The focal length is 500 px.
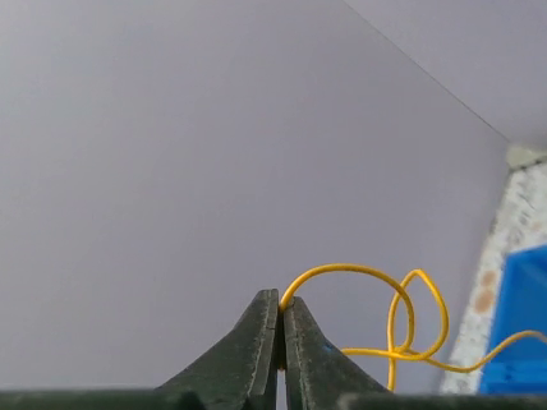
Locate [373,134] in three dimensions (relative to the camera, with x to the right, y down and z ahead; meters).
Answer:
(0.156, -0.108, 0.784)

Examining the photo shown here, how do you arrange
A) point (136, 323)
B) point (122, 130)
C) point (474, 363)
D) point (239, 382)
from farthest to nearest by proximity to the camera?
point (474, 363), point (122, 130), point (136, 323), point (239, 382)

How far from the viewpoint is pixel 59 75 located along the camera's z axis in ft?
2.063

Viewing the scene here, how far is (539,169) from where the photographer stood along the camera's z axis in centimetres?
80.7

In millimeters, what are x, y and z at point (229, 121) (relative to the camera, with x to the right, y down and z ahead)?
(-59, -112, 694)

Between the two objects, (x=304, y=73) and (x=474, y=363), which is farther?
(x=304, y=73)

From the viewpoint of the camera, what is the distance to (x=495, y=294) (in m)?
0.728

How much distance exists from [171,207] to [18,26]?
0.933 ft

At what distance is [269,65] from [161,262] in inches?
12.82

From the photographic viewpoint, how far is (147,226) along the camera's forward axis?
2.020 ft

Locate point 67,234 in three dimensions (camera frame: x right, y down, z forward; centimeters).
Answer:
(-23.7, 3.4, 57.9)

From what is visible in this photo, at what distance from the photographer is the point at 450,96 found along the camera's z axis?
0.869 metres

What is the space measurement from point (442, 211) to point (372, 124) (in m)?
0.181

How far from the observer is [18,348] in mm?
530

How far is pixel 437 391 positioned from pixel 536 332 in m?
0.231

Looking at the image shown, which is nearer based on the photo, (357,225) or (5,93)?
(5,93)

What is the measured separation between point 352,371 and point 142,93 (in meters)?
0.625

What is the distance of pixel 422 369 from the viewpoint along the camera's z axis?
72.1cm

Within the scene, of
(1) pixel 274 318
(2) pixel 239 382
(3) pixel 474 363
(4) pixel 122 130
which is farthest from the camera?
(3) pixel 474 363

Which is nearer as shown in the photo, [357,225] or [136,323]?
[136,323]

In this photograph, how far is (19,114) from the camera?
603 mm

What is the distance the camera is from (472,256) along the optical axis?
0.809 meters

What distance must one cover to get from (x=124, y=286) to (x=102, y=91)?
247 millimetres
